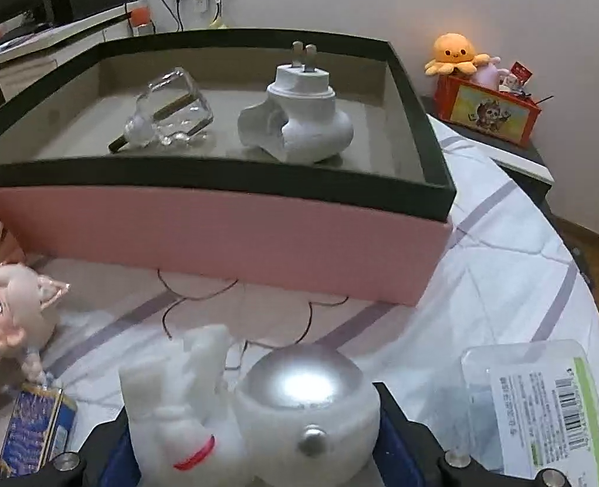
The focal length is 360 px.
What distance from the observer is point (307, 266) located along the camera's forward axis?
0.472 feet

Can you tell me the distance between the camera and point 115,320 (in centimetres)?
13.7

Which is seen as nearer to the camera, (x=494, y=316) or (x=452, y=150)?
(x=494, y=316)

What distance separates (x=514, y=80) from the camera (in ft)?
3.322

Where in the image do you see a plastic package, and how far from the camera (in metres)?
[553, 425], 0.082 metres

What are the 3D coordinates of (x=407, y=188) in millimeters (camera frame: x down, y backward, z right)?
(-19, -116, 36)

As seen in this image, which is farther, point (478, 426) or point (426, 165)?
point (426, 165)

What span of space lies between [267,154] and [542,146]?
1461 mm

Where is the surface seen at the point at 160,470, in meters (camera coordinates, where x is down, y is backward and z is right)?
(0.054, -0.069, -0.033)

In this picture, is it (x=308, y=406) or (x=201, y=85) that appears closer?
(x=308, y=406)

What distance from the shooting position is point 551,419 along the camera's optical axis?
0.083m

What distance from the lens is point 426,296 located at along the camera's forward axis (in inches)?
6.09

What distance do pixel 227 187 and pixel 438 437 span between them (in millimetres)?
116

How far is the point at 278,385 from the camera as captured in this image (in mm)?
86

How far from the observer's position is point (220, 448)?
0.242 ft

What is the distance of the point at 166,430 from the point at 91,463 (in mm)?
21

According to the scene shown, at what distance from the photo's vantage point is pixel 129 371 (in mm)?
77

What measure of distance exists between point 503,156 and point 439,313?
1030 millimetres
